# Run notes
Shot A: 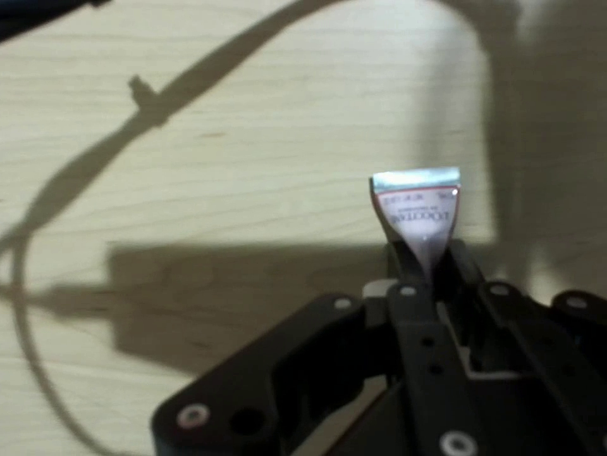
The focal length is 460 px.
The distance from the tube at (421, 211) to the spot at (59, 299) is 6 inches.
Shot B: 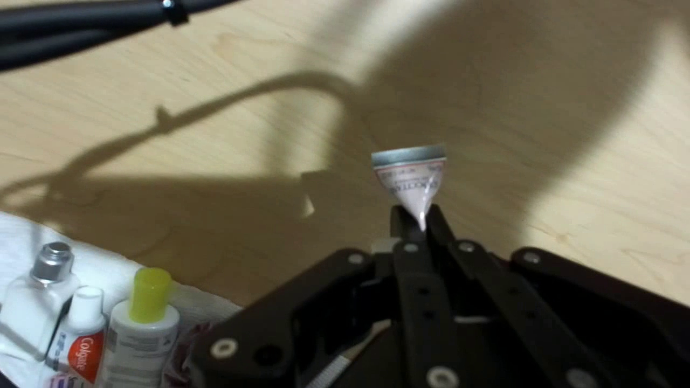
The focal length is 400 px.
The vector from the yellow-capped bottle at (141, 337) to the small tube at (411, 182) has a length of 9 inches.
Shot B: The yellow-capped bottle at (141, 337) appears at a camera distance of 10 inches.
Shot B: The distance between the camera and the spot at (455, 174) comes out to 11 inches.
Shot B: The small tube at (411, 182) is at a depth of 6 inches.
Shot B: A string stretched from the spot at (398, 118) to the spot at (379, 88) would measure 1 inch.
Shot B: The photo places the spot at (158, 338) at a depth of 11 inches.
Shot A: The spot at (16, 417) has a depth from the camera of 9 inches.
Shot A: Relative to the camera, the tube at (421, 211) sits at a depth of 6 inches.
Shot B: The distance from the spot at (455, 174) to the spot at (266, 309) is 8 inches.
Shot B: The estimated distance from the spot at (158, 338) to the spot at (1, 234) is 5 inches.
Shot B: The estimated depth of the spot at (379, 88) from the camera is 10 inches.
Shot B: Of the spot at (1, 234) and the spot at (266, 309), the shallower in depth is the spot at (266, 309).
